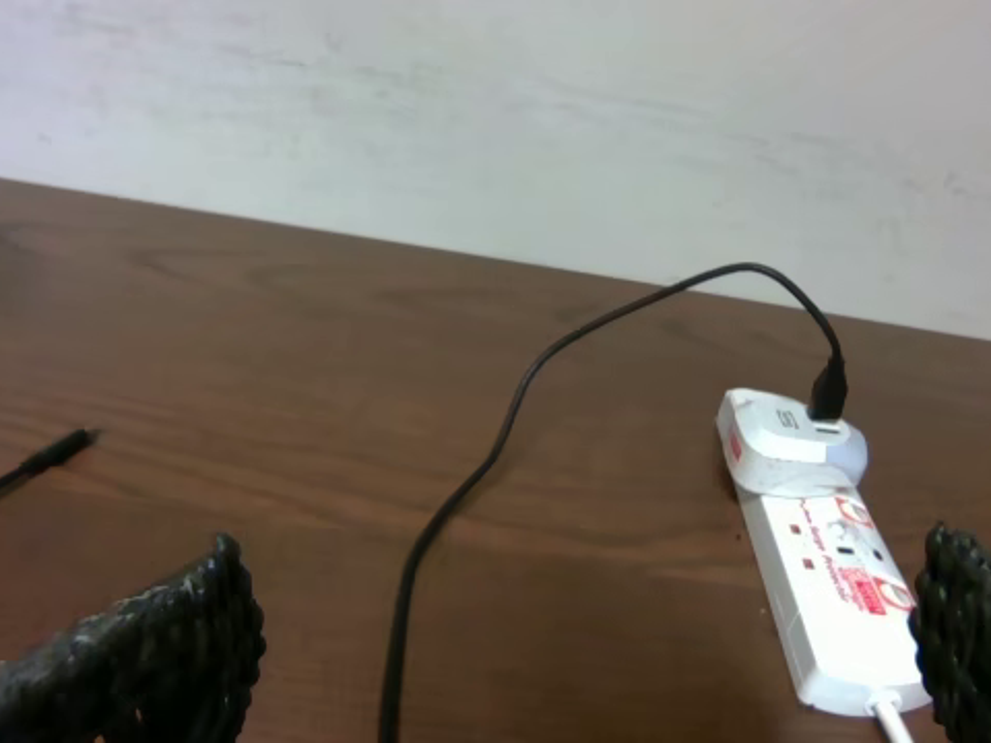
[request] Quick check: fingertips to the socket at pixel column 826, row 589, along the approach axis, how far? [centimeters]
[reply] 15.5 cm
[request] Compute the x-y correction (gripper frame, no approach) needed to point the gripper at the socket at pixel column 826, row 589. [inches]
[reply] right: 4.3 in, down: 5.4 in
